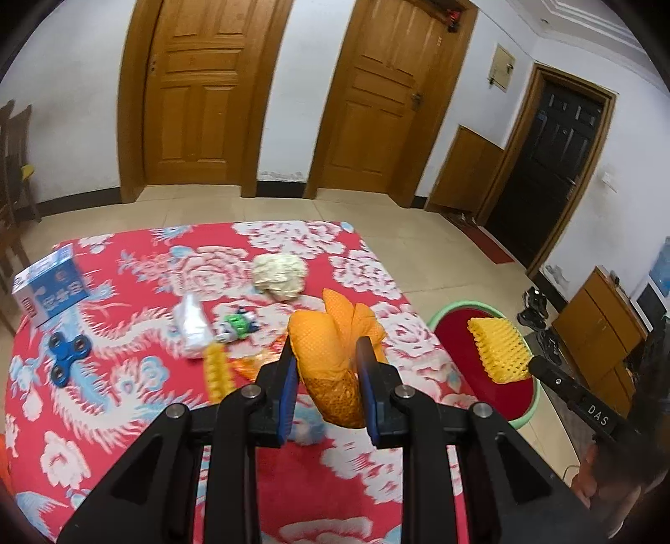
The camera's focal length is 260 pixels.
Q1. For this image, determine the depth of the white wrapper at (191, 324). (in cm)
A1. 21.6 centimetres.

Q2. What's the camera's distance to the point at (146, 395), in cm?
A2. 17.2 centimetres.

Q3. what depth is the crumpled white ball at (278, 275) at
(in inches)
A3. 11.0 inches.

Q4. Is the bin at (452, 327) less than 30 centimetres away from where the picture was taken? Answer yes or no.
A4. No.

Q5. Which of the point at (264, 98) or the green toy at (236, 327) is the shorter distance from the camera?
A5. The green toy at (236, 327).

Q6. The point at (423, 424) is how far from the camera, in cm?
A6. 6.1 centimetres.

